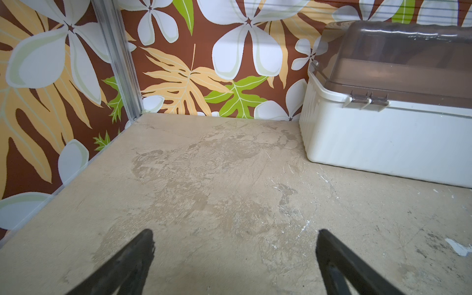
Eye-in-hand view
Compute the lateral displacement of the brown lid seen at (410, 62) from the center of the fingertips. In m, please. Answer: 0.239m right.
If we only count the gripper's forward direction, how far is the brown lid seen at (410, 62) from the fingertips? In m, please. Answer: 0.181m.
